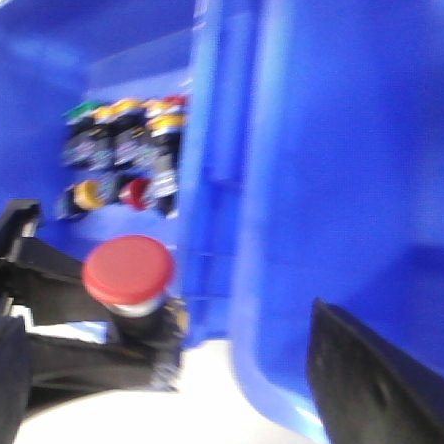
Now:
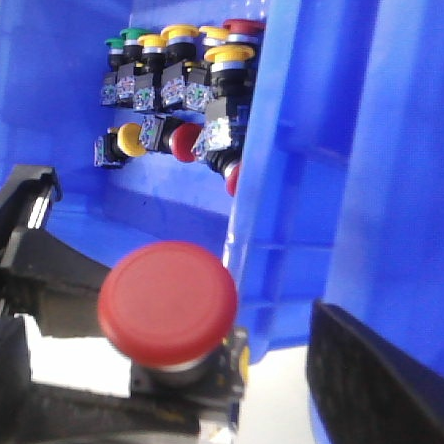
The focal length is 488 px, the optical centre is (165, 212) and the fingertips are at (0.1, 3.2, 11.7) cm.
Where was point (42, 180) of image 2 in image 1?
[31, 209]
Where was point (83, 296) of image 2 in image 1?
[69, 282]
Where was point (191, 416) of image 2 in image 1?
[148, 356]
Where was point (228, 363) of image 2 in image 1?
[171, 320]
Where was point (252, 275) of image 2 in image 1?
[191, 275]
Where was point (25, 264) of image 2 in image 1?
[26, 260]
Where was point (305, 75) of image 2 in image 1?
[219, 133]
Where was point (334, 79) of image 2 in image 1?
[240, 135]
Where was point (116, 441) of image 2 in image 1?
[96, 375]
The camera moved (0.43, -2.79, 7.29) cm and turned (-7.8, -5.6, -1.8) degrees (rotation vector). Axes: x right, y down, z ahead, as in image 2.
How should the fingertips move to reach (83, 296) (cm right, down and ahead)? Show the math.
Match in image 1: (69, 282)
Lens distortion: small
With the camera's turn undone = (69, 282) rotated by (7.8, 5.6, 1.8) degrees = (117, 212)
Shift in y = 212 - 296 = -84 px
Pixels from centre = 212 - 212 = 0 px
Depth = (focal length * move down - pixels from centre * move ahead) / shift = (488 * (-2.79) - 0 * 7.29) / (-84) = (-1361.52 - 0) / (-84) = -1361.52 / (-84) = 16.2 cm
Right of the camera = (x - centre x) * depth / focal length = (83 - 165) * 16.2 / 488 = -2.7 cm
Down from the camera = (y - centre y) * depth / focal length = (296 - 212) * 16.2 / 488 = 2.8 cm
Offset = (right, down, depth) - fingertips = (-2.7, 2.8, 16.2) - (0.1, 3.2, 11.7) = (-2.8, -0.4, 4.5) cm
Between the fingers? no
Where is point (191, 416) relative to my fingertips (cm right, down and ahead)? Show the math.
Match in image 1: (148, 356)
Lens distortion: small
With the camera's turn undone = (148, 356) rotated by (7.8, 5.6, 1.8) degrees = (192, 286)
Shift in y = 286 - 416 = -130 px
Pixels from centre = 286 - 212 = 74 px
Depth = (focal length * move down - pixels from centre * move ahead) / shift = (488 * (-2.79) - 74 * 7.29) / (-130) = (-1361.52 - 539.46) / (-130) = -1900.98 / (-130) = 14.6 cm
Right of the camera = (x - centre x) * depth / focal length = (191 - 165) * 14.6 / 488 = 0.8 cm
Down from the camera = (y - centre y) * depth / focal length = (416 - 212) * 14.6 / 488 = 6.1 cm
Offset = (right, down, depth) - fingertips = (0.8, 6.1, 14.6) - (0.1, 3.2, 11.7) = (0.7, 2.9, 2.9) cm
Between the fingers? no
